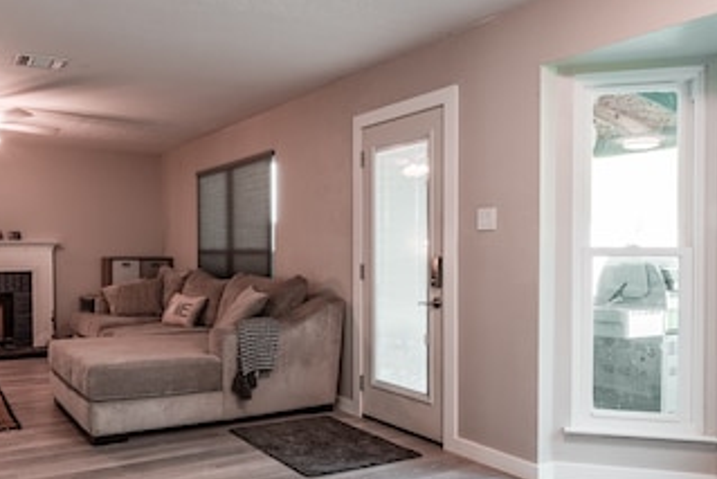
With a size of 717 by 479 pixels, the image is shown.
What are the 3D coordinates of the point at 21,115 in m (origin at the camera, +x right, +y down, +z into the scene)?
(-2.95, -1.08, 5.37)

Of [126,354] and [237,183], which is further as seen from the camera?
[237,183]

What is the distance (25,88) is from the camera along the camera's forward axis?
4.54 meters

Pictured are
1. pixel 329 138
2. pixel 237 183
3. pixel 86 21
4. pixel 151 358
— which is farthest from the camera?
pixel 237 183

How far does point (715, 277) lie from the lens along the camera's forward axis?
3.27m

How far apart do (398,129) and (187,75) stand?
1527 millimetres

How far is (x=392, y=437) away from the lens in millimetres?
4102

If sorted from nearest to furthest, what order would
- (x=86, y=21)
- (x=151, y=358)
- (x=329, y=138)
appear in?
(x=86, y=21)
(x=151, y=358)
(x=329, y=138)

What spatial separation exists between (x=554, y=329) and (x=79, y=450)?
8.82ft

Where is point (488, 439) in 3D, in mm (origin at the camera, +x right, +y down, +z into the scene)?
(675, 1064, 3614)

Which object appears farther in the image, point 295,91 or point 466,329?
point 295,91

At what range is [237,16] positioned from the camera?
11.0ft

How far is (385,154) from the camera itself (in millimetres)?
4325

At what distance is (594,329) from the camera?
3433 millimetres

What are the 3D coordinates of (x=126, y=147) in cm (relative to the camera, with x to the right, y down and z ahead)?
(-271, -108, 732)

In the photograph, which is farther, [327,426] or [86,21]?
[327,426]

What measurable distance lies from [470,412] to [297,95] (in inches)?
108

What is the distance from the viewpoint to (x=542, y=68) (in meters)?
3.30

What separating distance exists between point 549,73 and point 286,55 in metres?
1.61

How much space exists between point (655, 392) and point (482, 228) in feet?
3.75

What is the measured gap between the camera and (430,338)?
4.01 m

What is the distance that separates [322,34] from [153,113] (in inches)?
96.2

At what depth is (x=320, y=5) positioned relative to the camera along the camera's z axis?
326 centimetres
